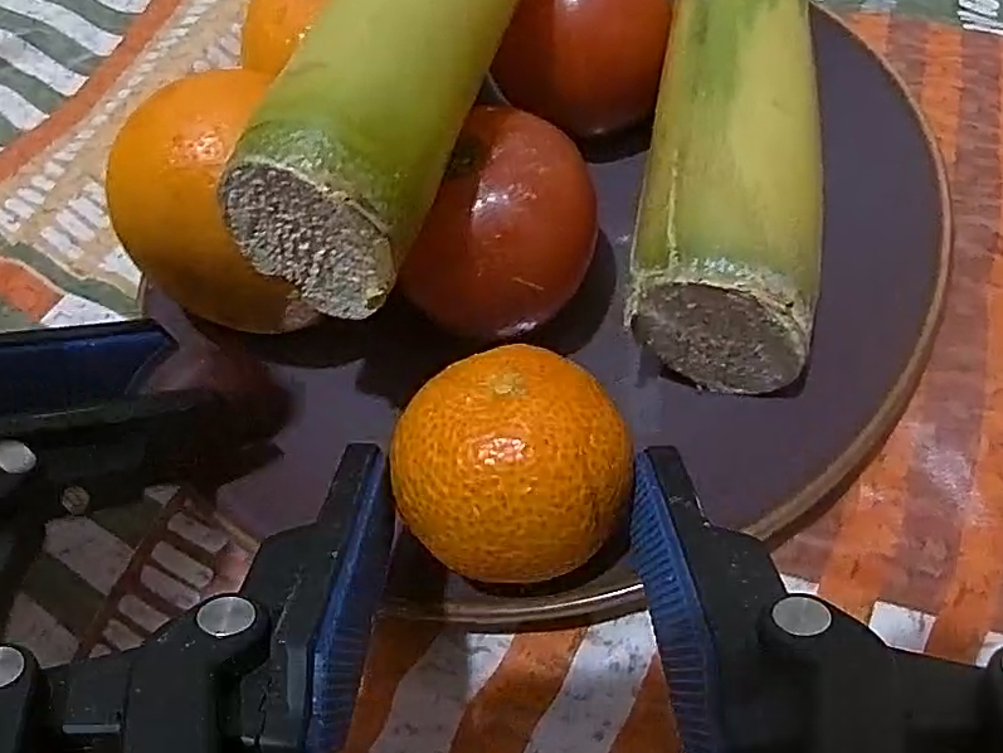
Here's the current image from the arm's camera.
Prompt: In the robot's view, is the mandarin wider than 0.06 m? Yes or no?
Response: no

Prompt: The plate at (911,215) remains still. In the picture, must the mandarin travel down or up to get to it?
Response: up

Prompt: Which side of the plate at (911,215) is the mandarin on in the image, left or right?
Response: left

